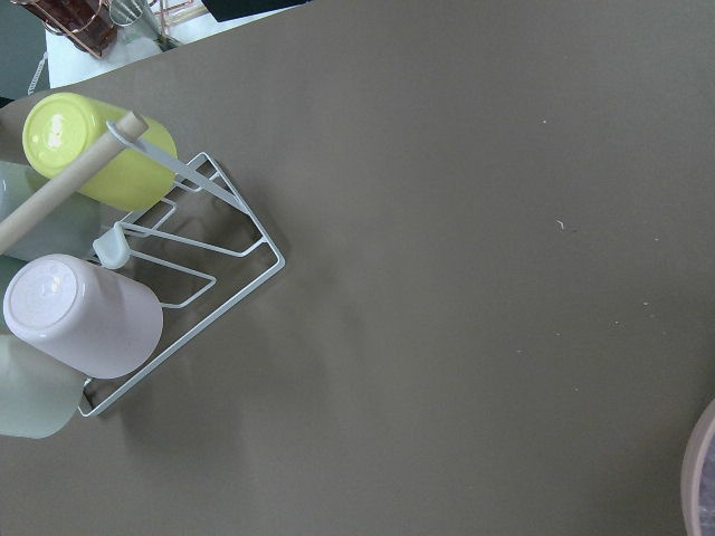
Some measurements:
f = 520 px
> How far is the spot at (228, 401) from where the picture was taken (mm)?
446 mm.
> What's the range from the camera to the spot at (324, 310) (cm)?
44.0 cm.
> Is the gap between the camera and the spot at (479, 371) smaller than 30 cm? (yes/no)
No.
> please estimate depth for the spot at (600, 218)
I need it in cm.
40.3 cm.
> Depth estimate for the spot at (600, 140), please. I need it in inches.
16.2 in.
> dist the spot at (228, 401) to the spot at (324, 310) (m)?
0.114 m.
